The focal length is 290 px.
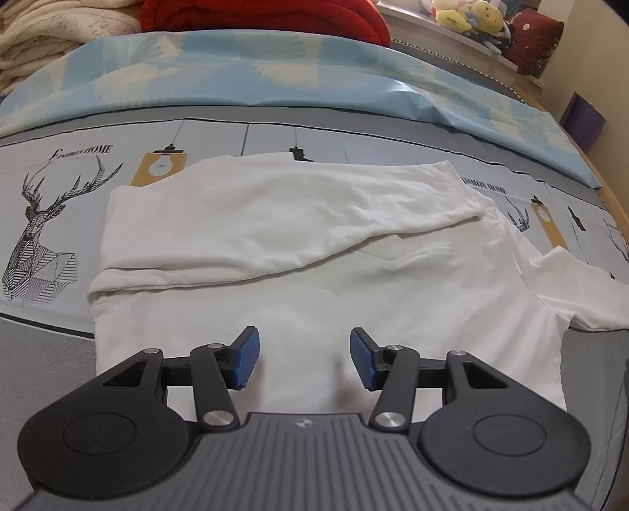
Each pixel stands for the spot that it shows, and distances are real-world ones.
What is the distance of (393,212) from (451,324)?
12.9cm

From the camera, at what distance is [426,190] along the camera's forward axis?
1.114 feet

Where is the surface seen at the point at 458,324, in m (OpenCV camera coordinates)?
(0.148, 0.059, 0.254)

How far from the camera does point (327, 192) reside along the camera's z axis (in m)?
0.299

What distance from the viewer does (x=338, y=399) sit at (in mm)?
202

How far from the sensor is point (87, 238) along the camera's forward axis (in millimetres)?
241

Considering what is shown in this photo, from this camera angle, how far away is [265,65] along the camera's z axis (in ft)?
1.442

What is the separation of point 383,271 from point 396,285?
0.018 metres

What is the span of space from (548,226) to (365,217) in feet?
1.265

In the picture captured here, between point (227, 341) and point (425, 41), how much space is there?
1267 mm

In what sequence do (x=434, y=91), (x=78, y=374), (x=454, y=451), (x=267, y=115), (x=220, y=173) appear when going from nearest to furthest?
(x=454, y=451) → (x=78, y=374) → (x=220, y=173) → (x=267, y=115) → (x=434, y=91)

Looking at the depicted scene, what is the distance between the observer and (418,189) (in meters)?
0.337

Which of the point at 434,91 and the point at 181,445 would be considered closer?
the point at 181,445

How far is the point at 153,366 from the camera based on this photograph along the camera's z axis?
0.264ft

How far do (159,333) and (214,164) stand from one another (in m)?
0.184

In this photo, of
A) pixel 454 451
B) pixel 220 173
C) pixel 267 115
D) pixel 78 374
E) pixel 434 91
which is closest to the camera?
pixel 454 451

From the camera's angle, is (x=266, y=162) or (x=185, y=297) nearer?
(x=185, y=297)

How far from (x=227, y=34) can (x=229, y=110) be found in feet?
0.795

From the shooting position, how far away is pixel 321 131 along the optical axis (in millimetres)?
396

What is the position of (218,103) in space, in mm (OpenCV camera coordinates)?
(-140, -255, 402)

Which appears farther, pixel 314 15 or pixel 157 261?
pixel 314 15

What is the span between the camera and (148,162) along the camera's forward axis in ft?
1.015

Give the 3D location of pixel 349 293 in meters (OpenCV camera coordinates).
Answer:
(0.038, 0.025, 0.255)
